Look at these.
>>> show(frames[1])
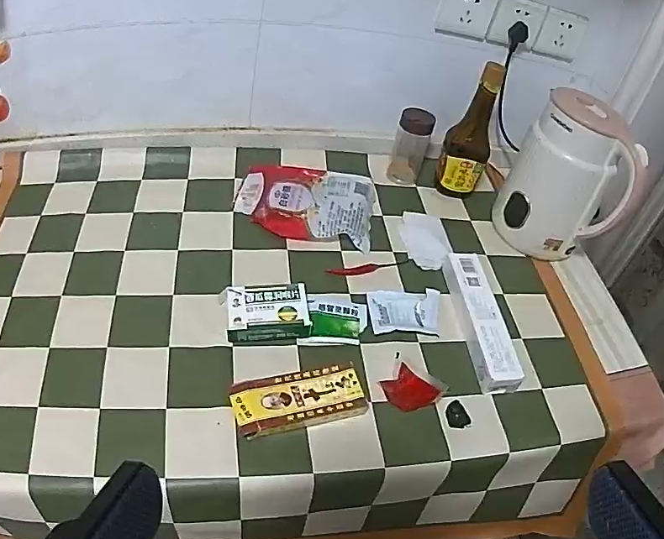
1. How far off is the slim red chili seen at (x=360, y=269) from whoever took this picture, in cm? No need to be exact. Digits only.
72
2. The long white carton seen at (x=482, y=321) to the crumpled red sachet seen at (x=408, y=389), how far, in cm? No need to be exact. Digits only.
15
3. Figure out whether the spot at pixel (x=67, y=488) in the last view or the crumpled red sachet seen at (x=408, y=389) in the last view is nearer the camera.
spot at pixel (x=67, y=488) in the last view
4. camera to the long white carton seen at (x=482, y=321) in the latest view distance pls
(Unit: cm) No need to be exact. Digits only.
64
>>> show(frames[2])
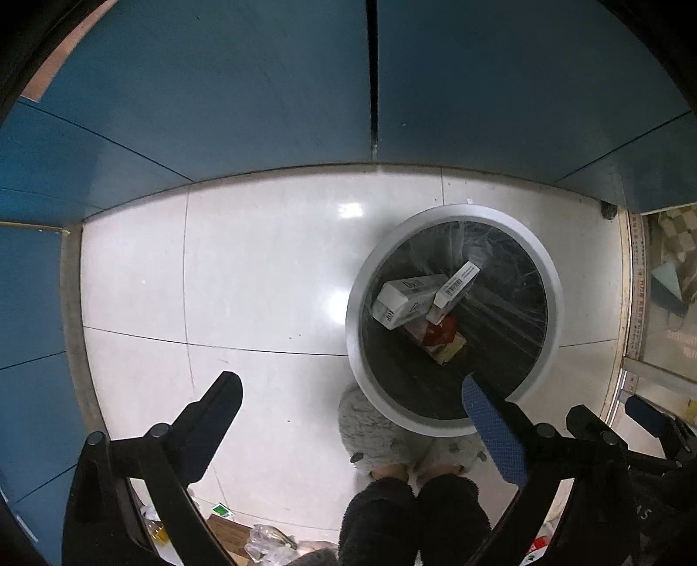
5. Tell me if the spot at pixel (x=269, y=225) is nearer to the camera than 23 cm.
nope
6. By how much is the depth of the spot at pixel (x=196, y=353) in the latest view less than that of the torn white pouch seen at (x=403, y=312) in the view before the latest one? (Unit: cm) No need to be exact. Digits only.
14
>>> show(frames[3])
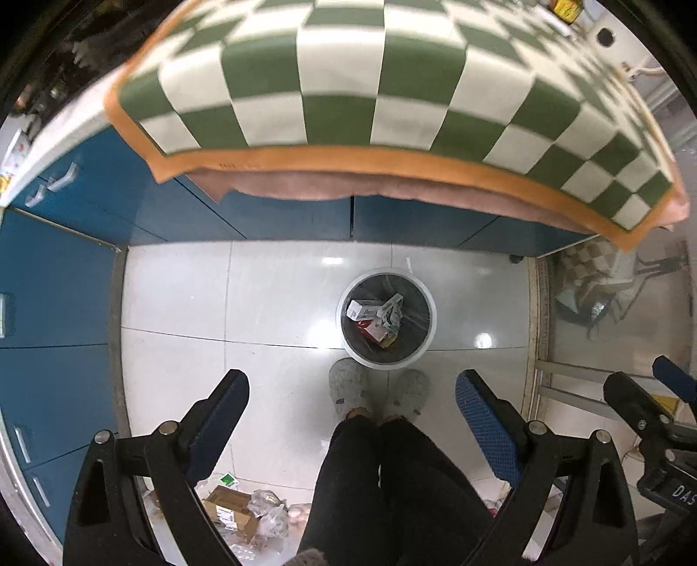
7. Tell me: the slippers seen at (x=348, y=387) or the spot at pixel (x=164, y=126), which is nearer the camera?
spot at pixel (x=164, y=126)
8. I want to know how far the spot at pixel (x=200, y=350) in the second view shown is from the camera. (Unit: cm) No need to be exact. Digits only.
52
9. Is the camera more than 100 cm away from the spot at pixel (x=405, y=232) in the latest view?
nope
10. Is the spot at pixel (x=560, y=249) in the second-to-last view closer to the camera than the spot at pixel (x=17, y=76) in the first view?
yep
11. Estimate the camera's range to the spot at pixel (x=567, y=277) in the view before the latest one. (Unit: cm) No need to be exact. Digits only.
44
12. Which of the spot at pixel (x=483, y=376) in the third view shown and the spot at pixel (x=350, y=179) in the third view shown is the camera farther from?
spot at pixel (x=483, y=376) in the third view shown
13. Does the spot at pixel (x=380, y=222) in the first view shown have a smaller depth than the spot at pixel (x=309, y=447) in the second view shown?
nope
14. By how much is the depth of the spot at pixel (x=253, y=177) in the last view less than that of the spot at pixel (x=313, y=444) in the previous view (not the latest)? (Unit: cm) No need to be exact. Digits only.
14
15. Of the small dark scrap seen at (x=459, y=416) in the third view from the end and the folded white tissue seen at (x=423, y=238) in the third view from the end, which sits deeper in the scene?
folded white tissue
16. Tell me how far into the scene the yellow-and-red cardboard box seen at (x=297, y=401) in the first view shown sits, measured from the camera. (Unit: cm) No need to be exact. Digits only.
54
